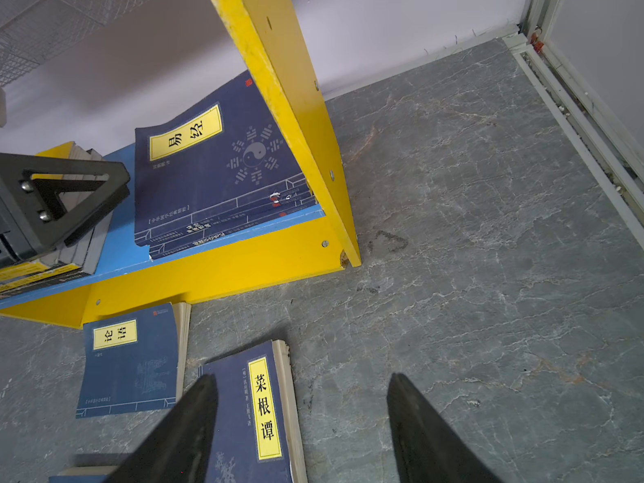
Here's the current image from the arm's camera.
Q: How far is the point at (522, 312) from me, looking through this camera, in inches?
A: The point at (522, 312) sits about 11.9 inches away.
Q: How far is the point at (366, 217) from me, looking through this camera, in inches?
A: The point at (366, 217) sits about 15.5 inches away.
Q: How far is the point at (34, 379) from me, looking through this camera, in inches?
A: The point at (34, 379) sits about 17.5 inches away.
